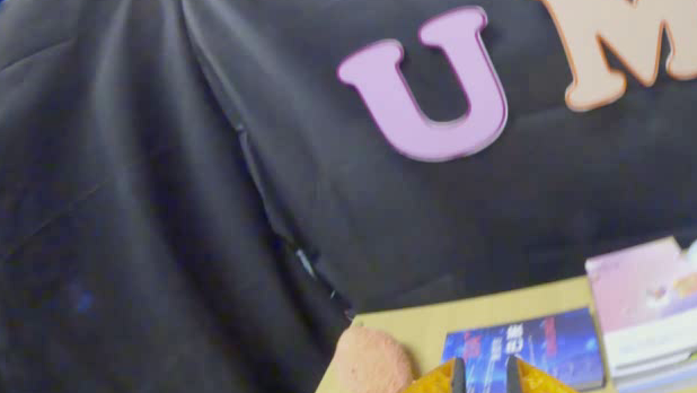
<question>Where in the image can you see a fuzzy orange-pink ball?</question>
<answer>[371, 364]</answer>
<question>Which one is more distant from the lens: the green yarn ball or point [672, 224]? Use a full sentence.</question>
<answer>I don't see any green yarn ball in this image.</answer>
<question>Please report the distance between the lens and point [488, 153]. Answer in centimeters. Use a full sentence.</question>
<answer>The z-distance from the camera to point [488, 153] is 63.1 centimetres.</answer>
